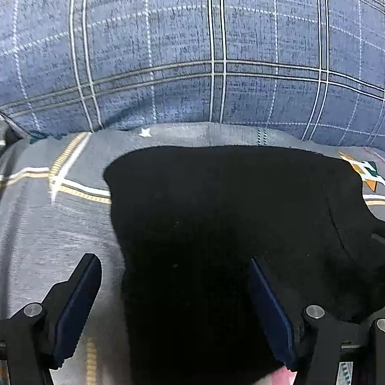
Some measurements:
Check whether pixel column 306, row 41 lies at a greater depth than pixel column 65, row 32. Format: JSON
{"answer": true}
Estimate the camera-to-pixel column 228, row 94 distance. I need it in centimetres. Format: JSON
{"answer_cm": 30.8}
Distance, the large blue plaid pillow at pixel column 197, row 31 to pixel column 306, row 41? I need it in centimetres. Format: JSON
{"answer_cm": 15.0}
